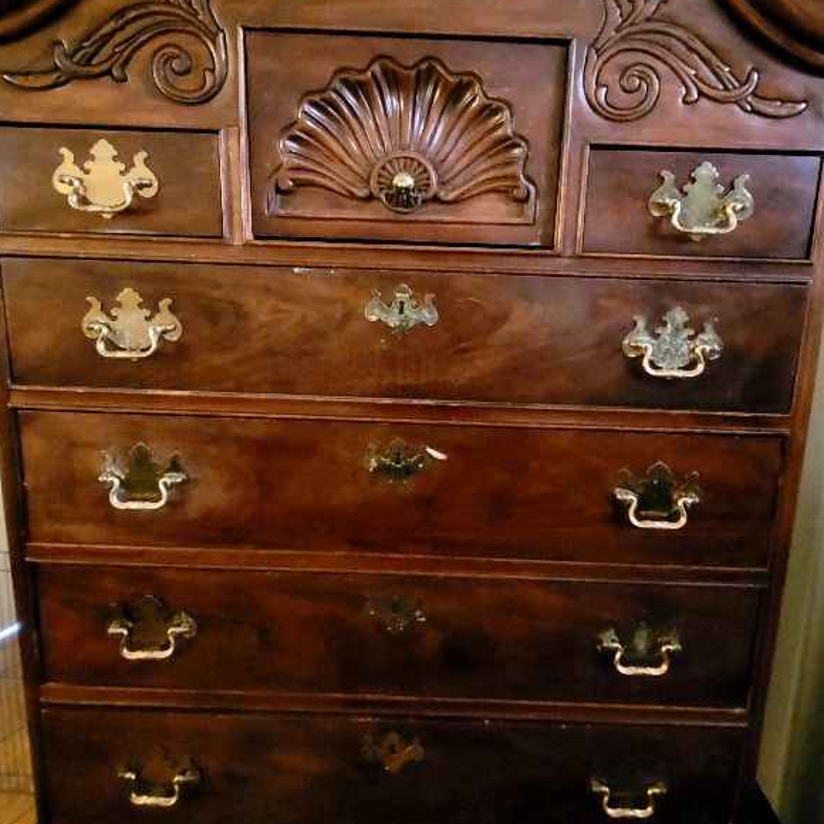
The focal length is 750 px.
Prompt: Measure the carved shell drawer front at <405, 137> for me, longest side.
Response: Maybe 317 mm.

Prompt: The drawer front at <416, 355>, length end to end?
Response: It's about 838 mm long.

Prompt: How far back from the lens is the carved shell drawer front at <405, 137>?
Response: I'd say 773 mm.

